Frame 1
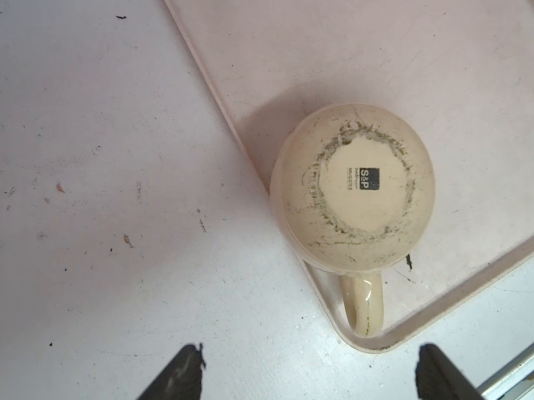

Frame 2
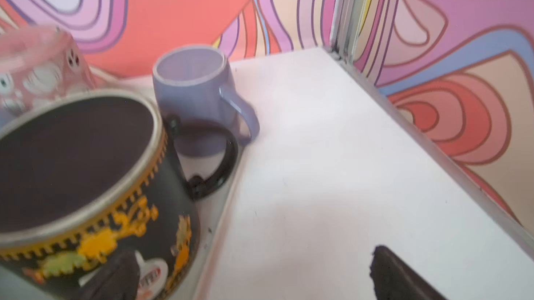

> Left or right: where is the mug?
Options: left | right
left
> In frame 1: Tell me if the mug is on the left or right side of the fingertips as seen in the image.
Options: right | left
right
